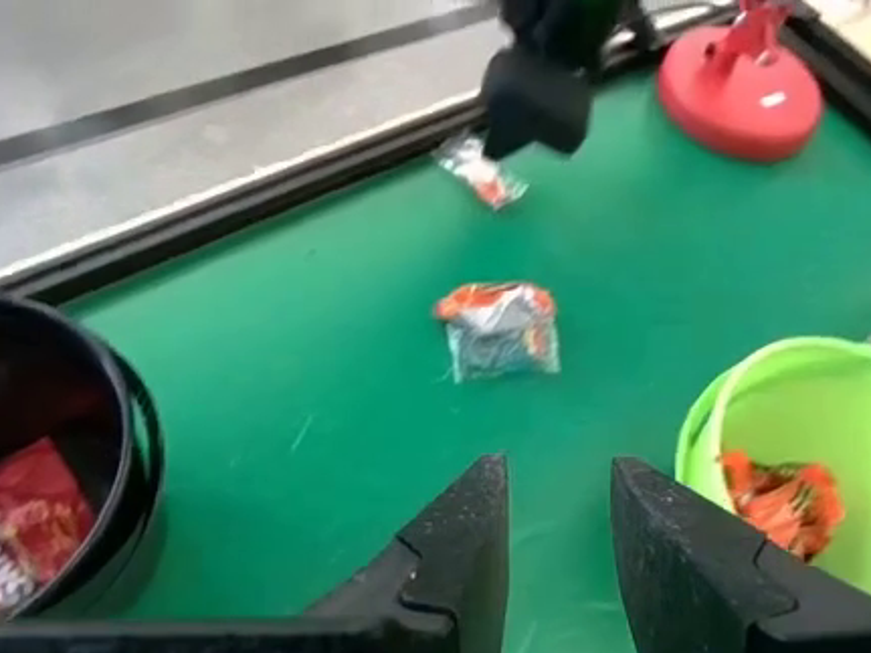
Ignoring left-right and up-down, how far ahead of the fingers along the approach axis is the lime-green bowl located at (817, 403)? Round it. Approximately 0.24 metres.
If I wanted my jaws lined up with the lime-green bowl located at (817, 403), how far would I slide sideways? Round it. Estimate: 0.16 metres right.
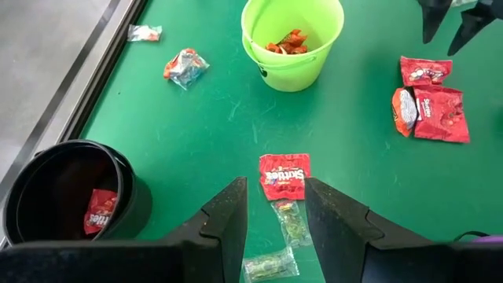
Ignoring left-right and up-down, how far ahead of the fingers along the approach axis is the red packet located at (285, 168)? Round it. Approximately 0.26 metres.
If I wanted my jaws lined up with the red packet located at (285, 168), how far would I slide sideways? Round it. Estimate: 0.04 metres right.
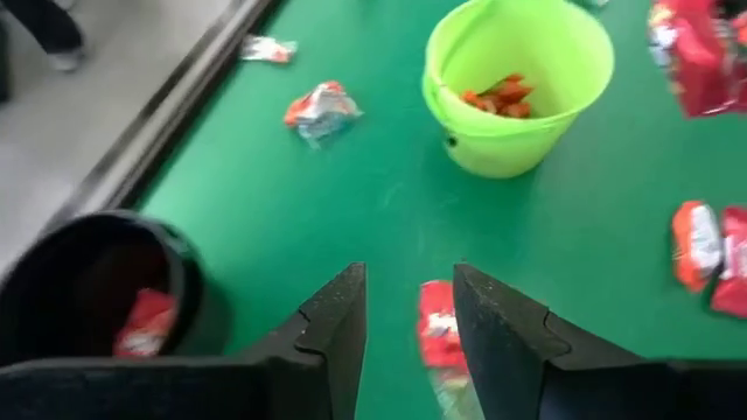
Ignoring left-right and up-down, how far ahead of the fingers along the approach axis is the red packet located at (730, 295)? Round it. Approximately 0.17 metres.
If I wanted my jaws lined up with the red packet located at (730, 295), how far would I slide sideways? Round it. Estimate: 0.28 metres right.
